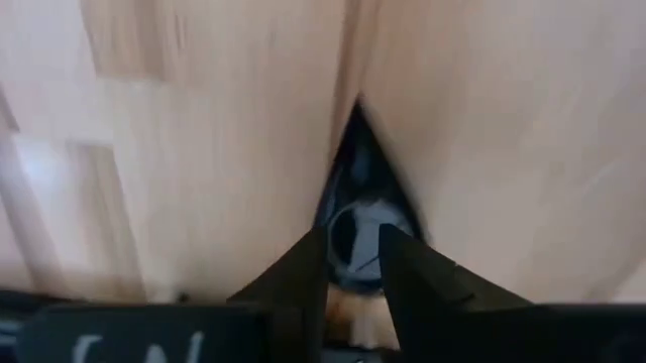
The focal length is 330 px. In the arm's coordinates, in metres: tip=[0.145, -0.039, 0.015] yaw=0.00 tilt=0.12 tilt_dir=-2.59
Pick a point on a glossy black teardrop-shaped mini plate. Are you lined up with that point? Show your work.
Glossy black teardrop-shaped mini plate: at (364, 202)
Going straight down, the gripper lands at: (356, 209)
Offset right in the image ≈ 0.003 m
Offset up in the image ≈ 0.003 m
Image right, in the arm's axes = (cos(yaw), sin(yaw)) = (cos(0.00), sin(0.00)) = (1.000, 0.000)
Image up, in the arm's axes = (-sin(yaw), cos(yaw)) = (0.000, 1.000)
Move = offset right × image right + offset up × image up = 0.003 × (1.000, 0.000) + 0.003 × (0.000, 1.000) = (0.003, 0.003) m
Target = tip + move = (0.145, -0.039) + (0.003, 0.003) = (0.148, -0.036) m
Length of the move = √(0.003² + 0.003²) = 0.004 m
Lined up (within 0.02 m)? 0.004 < 0.02, so yes
